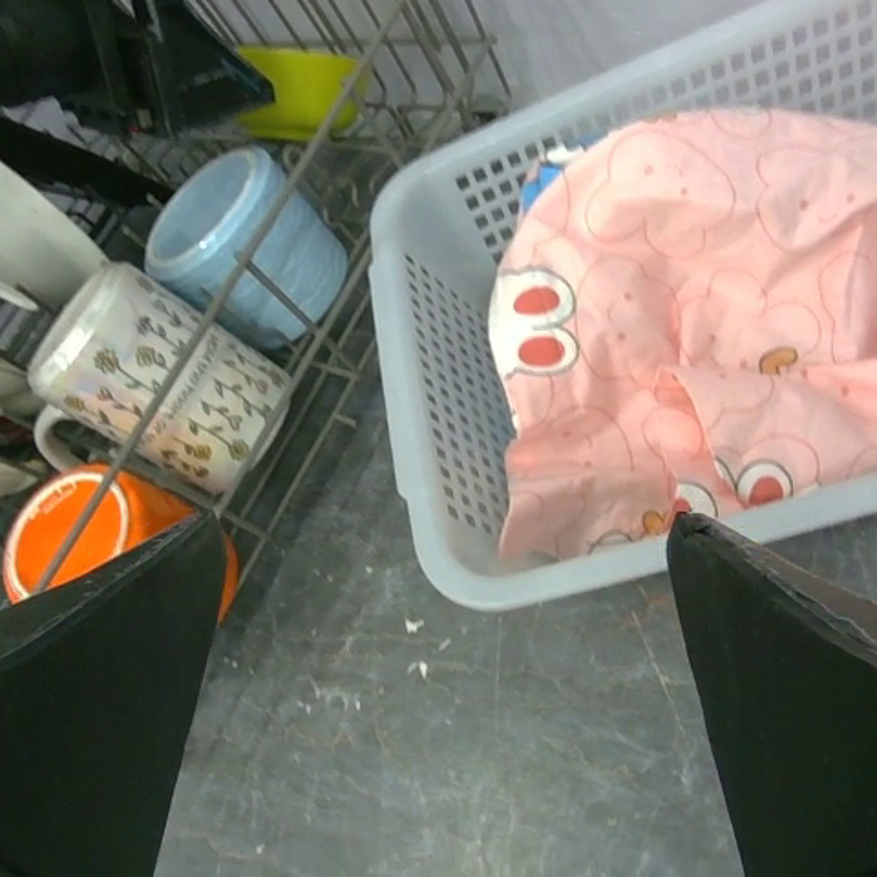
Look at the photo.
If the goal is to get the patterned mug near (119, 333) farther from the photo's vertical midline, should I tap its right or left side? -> Right
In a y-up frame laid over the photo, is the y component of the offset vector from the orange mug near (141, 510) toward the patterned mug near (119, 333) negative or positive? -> Positive
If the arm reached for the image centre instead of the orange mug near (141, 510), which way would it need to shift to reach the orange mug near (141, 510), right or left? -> Left
